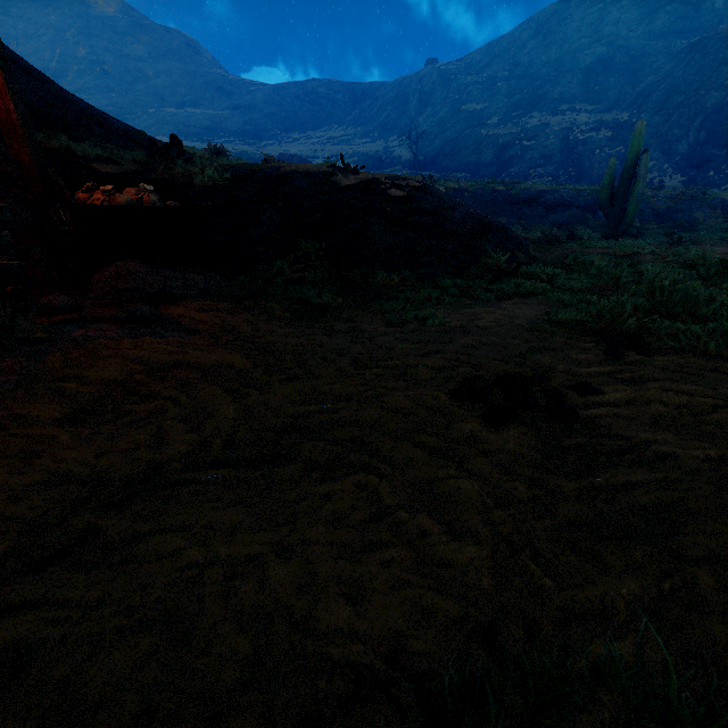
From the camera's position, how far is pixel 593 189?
22469mm

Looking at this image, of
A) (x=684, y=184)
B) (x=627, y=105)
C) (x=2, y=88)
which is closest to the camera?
(x=2, y=88)

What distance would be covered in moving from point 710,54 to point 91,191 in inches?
2557

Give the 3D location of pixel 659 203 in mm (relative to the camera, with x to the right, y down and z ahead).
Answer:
(16941, -9238, 20891)

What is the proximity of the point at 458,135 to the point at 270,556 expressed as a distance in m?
65.0

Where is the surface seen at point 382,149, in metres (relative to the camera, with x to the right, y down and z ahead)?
(3.34, -38.10, 64.69)

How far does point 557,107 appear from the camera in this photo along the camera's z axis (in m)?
53.0

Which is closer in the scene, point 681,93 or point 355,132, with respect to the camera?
point 681,93

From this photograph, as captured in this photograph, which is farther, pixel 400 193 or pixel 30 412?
pixel 400 193

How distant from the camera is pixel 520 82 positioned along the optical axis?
61.1 m

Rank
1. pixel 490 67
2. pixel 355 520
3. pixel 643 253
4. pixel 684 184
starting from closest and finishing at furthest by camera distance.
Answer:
pixel 355 520 → pixel 643 253 → pixel 684 184 → pixel 490 67

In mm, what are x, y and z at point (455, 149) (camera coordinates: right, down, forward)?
(13089, -30650, 52031)

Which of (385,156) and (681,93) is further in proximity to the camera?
(385,156)

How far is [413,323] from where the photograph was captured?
397cm

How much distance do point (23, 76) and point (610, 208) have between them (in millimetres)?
17875

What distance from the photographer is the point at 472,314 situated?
4.36 m

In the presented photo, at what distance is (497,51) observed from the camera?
235 ft

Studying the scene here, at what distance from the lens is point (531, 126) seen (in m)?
48.4

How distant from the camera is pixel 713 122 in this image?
35.0 m

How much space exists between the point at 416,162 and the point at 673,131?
101ft

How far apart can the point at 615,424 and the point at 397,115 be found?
9095 centimetres

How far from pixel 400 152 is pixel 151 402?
68.6 metres

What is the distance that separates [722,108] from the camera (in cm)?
3534
